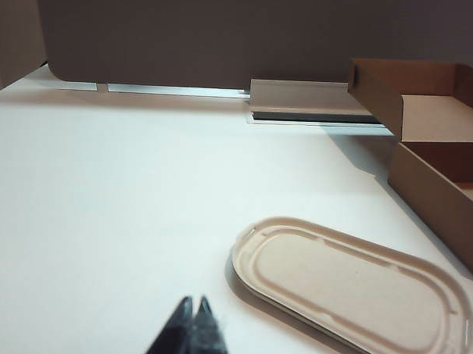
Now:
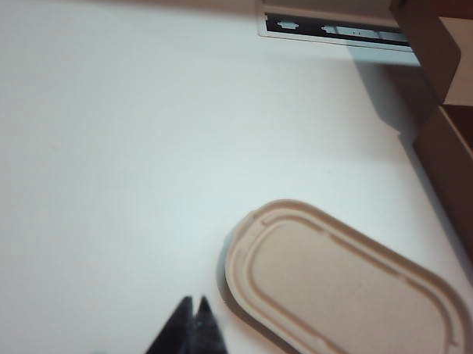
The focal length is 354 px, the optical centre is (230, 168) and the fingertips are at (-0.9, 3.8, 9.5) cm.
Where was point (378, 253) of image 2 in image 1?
[369, 250]
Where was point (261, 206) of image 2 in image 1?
[259, 220]
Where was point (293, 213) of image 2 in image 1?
[289, 227]
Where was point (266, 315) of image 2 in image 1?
[273, 296]
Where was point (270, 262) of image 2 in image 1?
[273, 261]
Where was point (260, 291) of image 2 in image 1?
[266, 280]
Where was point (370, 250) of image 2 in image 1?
[362, 249]
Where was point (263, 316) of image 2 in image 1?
[270, 296]
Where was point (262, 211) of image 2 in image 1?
[261, 224]
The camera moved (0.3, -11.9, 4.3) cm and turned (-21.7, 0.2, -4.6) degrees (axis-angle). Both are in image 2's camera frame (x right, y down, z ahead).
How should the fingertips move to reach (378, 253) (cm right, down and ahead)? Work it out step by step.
Match in image 1: (369, 250)
Lens distortion: small
With the camera's turn undone = (369, 250) rotated by (21.7, -0.2, 4.6) degrees = (363, 125)
Parallax in y = 125 - 253 = -128 px
Pixels from centre = 125 - 168 = -43 px
Depth = (focal length × move down - pixels from centre × move ahead) / parallax = (354 × (-11.9) - (-43) × 4.3) / (-128) = (-4212.6 - (-184.9)) / (-128) = -4027.7 / (-128) = 31.5 cm
Right of the camera = (x - centre x) × depth / focal length = (378 - 230) × 31.5 / 354 = 13.2 cm
Down from the camera = (y - centre y) × depth / focal length = (253 - 168) × 31.5 / 354 = 7.6 cm
Offset = (right, down, depth) - fingertips = (13.2, 7.6, 31.5) - (-0.9, 3.8, 9.5) = (14.1, 3.8, 22.0) cm
Is that point where the fingertips would close? no
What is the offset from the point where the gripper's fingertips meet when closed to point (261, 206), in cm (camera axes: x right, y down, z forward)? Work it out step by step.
Match in image 1: (259, 220)
Lens distortion: small
With the camera's turn undone = (259, 220) rotated by (21.7, -0.2, 4.6) degrees = (259, 86)
Parallax in y = 86 - 206 = -120 px
Pixels from centre = 86 - 168 = -82 px
Depth = (focal length × move down - pixels from centre × move ahead) / parallax = (354 × (-11.9) - (-82) × 4.3) / (-120) = (-4212.6 - (-352.6)) / (-120) = -3860 / (-120) = 32.2 cm
Right of the camera = (x - centre x) × depth / focal length = (261 - 230) × 32.2 / 354 = 2.8 cm
Down from the camera = (y - centre y) × depth / focal length = (206 - 168) × 32.2 / 354 = 3.5 cm
Offset = (right, down, depth) - fingertips = (2.8, 3.5, 32.2) - (-0.9, 3.8, 9.5) = (3.7, -0.3, 22.7) cm
Is that point where the fingertips would close? no
